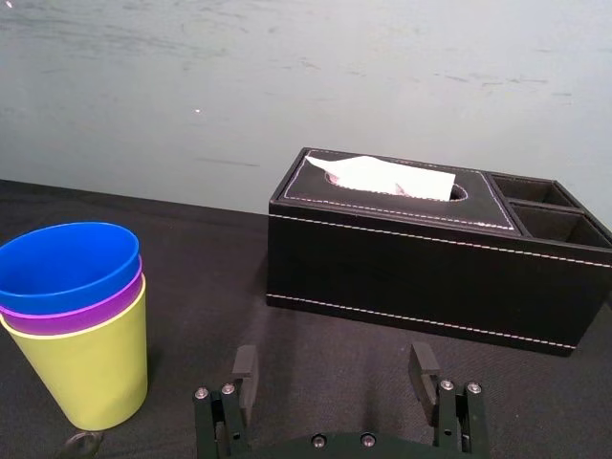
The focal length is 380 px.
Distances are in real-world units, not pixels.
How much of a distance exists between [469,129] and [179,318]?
0.531 metres

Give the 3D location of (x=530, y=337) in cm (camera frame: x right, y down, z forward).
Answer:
(16.7, 7.7, 28.3)

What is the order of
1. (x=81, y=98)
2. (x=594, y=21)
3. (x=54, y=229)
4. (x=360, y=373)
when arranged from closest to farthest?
(x=54, y=229)
(x=360, y=373)
(x=594, y=21)
(x=81, y=98)

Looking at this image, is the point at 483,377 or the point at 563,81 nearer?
the point at 483,377

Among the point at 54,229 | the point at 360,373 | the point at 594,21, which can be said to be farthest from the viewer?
the point at 594,21

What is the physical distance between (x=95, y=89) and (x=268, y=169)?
0.339m

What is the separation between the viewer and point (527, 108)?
1.887ft

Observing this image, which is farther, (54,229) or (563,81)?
(563,81)

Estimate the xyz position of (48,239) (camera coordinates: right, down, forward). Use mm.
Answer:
(-131, 2, 187)

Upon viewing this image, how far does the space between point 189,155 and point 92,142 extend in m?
0.199

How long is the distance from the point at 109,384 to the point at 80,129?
0.676 metres

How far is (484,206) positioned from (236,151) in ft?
1.627

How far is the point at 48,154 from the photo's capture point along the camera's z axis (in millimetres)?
750

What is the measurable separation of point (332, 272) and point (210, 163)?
0.493 meters

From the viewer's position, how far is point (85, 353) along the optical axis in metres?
0.172

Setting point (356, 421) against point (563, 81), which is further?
point (563, 81)

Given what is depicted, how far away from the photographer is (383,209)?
0.867 ft

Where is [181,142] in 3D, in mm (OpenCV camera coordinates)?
(-237, -171, 692)

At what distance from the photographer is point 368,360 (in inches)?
10.68

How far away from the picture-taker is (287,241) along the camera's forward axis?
0.903ft

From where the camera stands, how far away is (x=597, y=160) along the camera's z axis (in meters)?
0.602

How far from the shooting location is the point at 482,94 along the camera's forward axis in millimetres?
574

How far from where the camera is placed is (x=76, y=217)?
0.404 metres
